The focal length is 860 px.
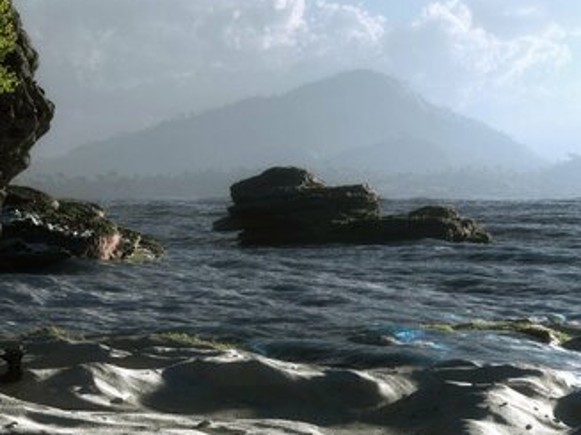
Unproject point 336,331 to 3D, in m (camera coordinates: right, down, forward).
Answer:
(0.96, 2.34, 17.81)

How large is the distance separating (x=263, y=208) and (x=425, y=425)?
37702 mm

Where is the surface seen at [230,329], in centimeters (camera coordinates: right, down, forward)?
(-126, 234, 1817)

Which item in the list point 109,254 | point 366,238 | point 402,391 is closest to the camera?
point 402,391

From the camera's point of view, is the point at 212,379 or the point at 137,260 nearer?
the point at 212,379

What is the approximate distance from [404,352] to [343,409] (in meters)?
3.96

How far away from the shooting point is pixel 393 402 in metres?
11.4

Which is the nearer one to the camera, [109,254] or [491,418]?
[491,418]

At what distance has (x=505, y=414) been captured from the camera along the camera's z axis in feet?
33.1

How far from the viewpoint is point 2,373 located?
12.2 metres

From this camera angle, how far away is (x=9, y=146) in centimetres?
1095

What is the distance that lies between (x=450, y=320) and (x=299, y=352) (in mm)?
5795

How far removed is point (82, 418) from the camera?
998 cm

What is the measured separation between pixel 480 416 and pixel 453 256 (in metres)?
26.8

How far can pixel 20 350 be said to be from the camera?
12.3 m

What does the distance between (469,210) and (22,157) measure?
67.2 m

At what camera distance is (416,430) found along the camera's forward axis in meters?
10.2

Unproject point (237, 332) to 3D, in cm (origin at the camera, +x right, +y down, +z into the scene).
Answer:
(-108, 236, 1775)

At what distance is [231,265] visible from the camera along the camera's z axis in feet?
111

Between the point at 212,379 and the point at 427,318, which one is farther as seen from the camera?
the point at 427,318

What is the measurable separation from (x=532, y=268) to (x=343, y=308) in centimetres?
1364

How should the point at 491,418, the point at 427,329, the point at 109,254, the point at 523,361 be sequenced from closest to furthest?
1. the point at 491,418
2. the point at 523,361
3. the point at 427,329
4. the point at 109,254

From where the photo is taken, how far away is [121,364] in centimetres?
1321
